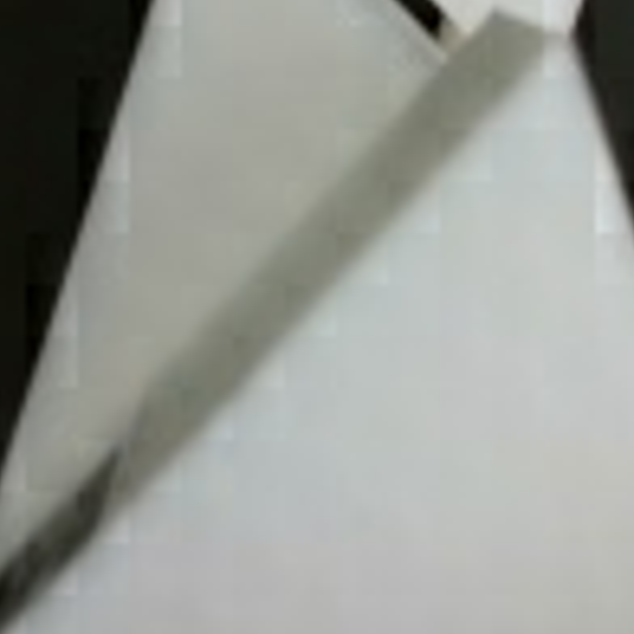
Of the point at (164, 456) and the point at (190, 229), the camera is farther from the point at (190, 229).
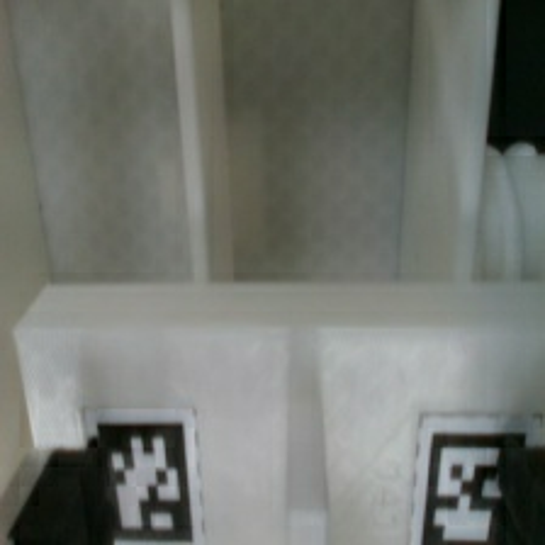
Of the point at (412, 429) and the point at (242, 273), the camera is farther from the point at (242, 273).
